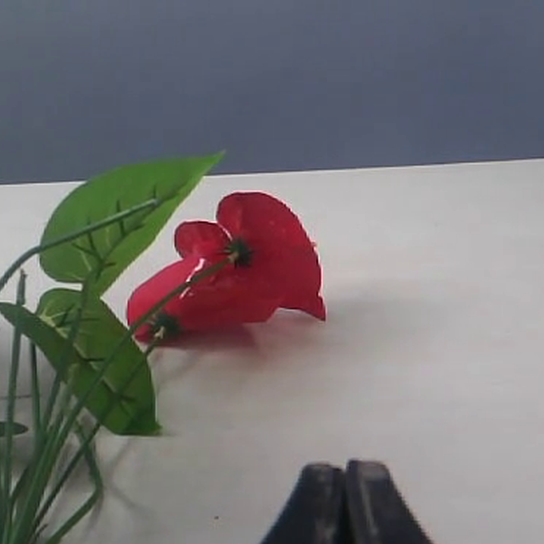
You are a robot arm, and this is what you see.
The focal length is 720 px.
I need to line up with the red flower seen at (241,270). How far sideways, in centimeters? Something like 5.8 centimeters to the left.
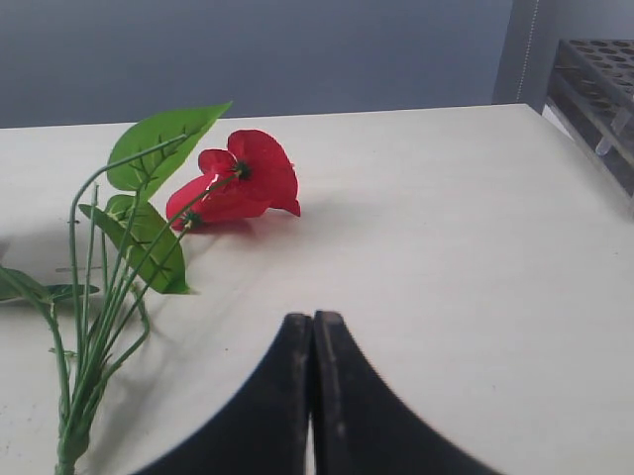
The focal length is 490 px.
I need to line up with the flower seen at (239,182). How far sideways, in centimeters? Something like 6.1 centimeters to the left.
